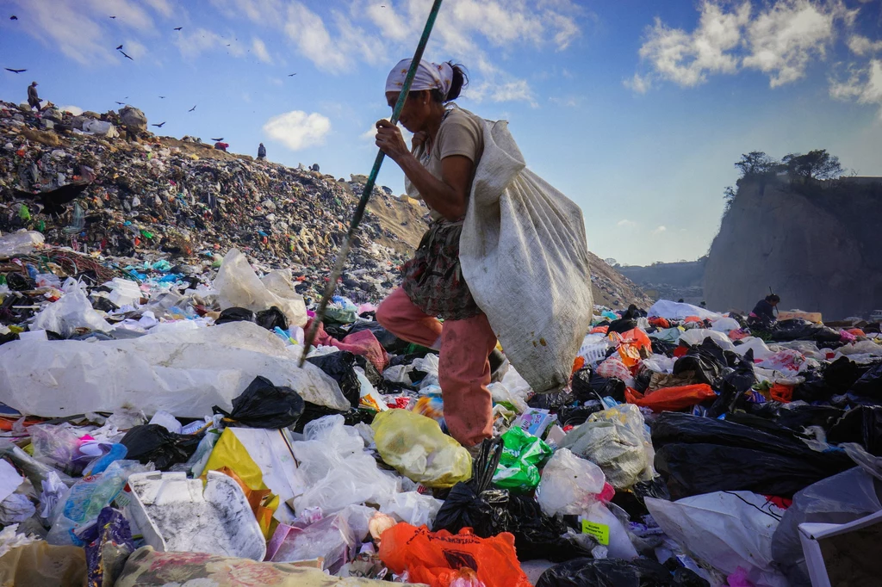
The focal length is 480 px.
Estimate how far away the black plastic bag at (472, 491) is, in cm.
147.6
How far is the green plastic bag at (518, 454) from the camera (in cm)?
193.2
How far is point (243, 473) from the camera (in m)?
1.590
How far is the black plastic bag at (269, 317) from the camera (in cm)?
357.9
